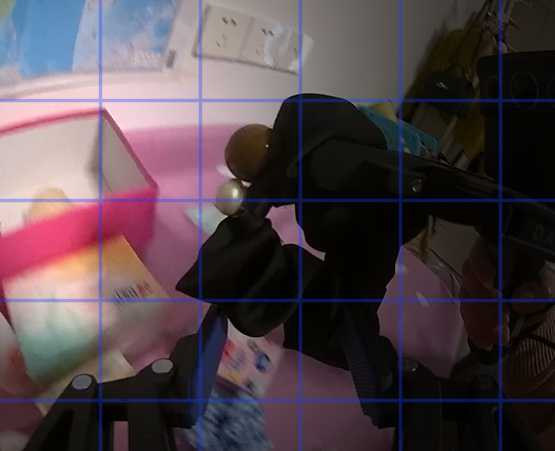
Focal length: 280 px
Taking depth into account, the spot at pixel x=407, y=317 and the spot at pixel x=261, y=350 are 9.2 inches apart.
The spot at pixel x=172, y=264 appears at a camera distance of 11.2 inches.
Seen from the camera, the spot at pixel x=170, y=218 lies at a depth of 13.2 inches.
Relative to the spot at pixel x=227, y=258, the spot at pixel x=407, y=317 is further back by 9.3 inches.
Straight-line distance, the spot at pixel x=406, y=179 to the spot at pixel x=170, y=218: 11.9 inches.
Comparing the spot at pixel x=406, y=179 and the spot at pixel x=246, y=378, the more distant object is the spot at pixel x=246, y=378.
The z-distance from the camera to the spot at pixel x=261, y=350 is 8.5 inches.
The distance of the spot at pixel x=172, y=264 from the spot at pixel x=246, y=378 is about 5.9 inches.
